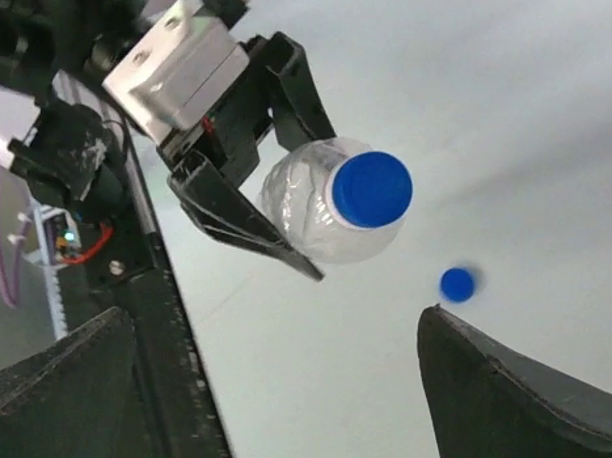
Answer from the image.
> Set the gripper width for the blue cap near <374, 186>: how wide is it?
0.031 m
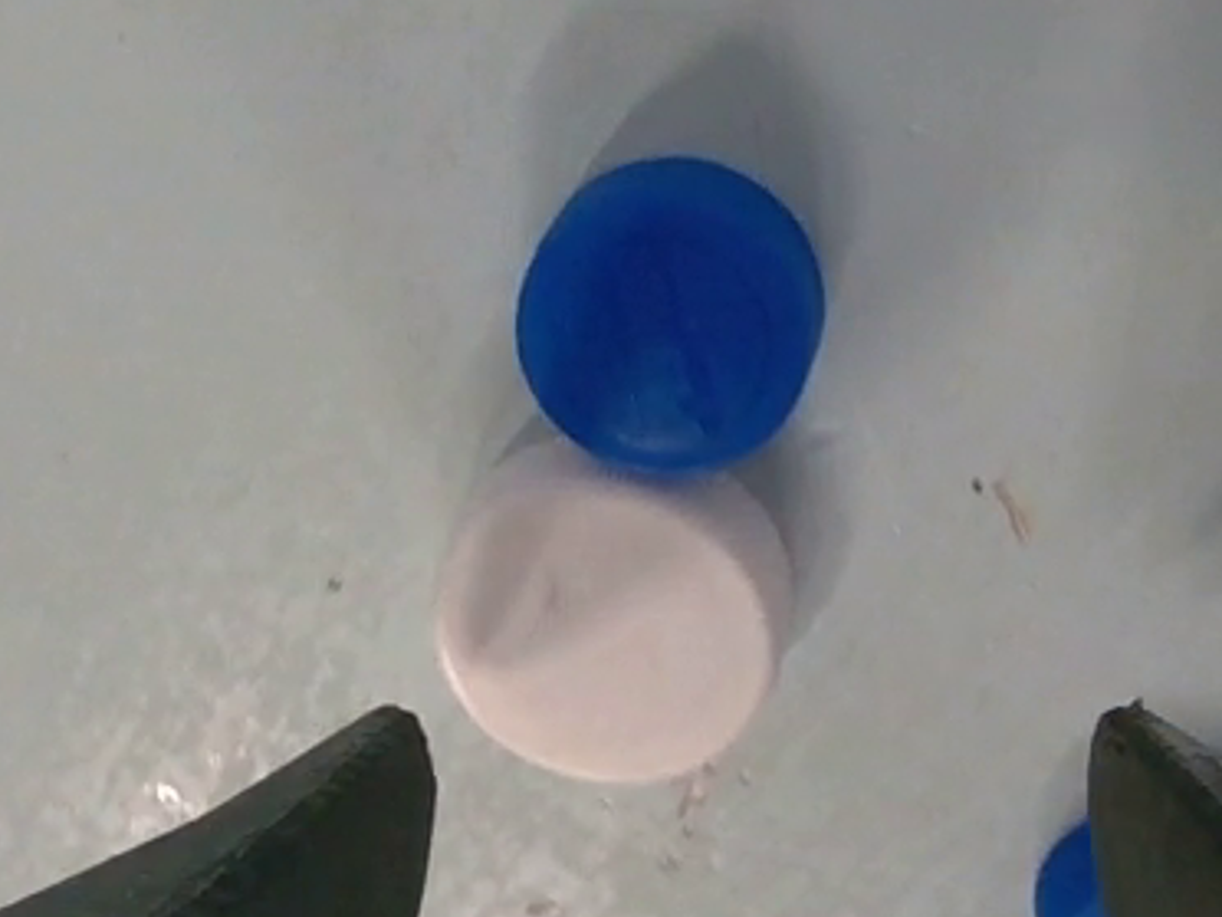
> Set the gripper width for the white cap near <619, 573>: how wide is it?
0.037 m
